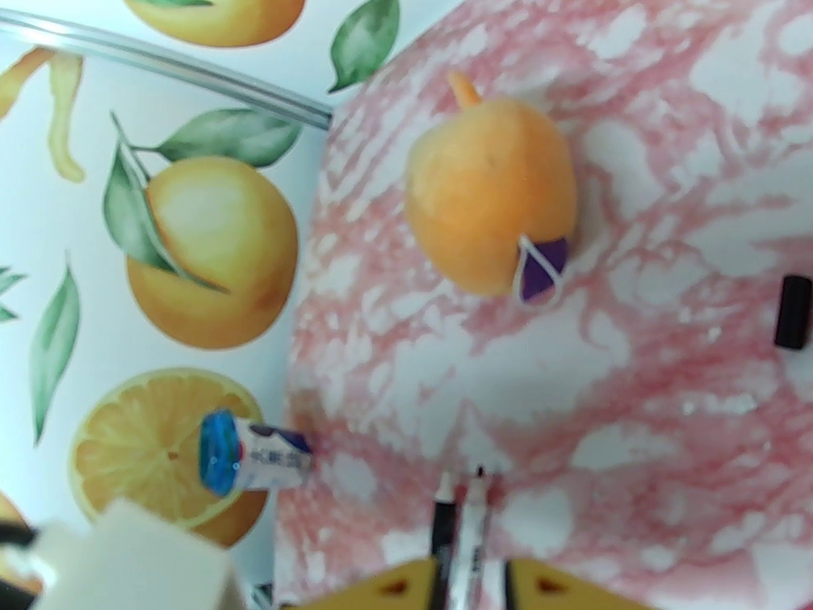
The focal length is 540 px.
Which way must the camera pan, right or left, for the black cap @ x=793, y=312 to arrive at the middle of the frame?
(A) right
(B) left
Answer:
(A)
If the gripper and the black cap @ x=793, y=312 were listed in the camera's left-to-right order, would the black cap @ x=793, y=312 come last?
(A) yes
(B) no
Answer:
(A)
